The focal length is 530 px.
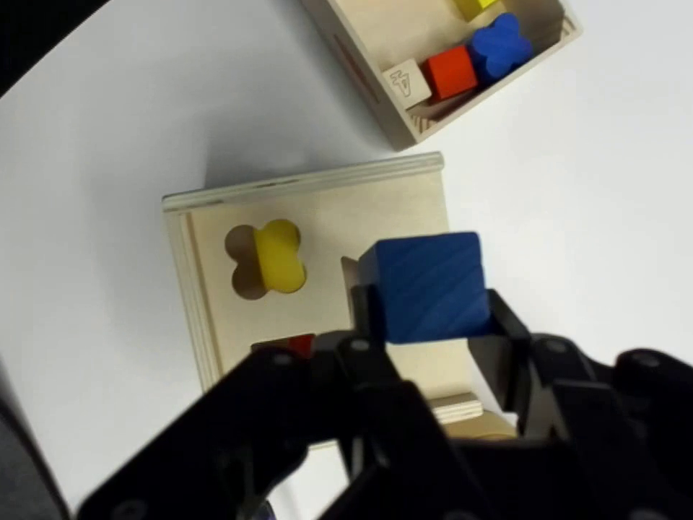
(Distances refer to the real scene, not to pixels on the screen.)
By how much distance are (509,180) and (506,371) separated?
0.308 meters

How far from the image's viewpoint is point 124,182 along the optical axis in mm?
377

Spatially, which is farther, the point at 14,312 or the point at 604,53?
the point at 604,53

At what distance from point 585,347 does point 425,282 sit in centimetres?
34.3

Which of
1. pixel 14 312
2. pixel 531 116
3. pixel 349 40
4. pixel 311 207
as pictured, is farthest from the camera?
pixel 531 116

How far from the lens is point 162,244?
38.5cm

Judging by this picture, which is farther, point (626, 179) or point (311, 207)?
point (626, 179)

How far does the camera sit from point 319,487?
422 mm

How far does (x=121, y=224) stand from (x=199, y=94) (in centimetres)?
11.0

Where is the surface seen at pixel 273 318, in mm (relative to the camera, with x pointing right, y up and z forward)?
(-37, -30, 268)

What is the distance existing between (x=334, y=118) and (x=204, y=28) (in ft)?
0.366

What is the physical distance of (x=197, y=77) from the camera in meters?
0.377

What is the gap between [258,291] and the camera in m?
0.266

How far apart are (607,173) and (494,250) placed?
0.109 meters

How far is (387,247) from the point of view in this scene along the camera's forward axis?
0.155 m

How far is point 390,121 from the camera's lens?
0.364 metres

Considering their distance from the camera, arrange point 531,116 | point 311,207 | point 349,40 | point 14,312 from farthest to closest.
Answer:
point 531,116
point 14,312
point 349,40
point 311,207

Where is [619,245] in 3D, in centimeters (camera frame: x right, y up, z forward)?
(22.0, 1.2, 43.7)

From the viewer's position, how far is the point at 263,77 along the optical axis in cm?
38.5

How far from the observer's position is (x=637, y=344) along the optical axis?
18.03 inches

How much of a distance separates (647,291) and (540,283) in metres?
0.092

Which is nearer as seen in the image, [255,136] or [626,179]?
[255,136]

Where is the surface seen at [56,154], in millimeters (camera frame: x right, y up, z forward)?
(-206, 75, 368)
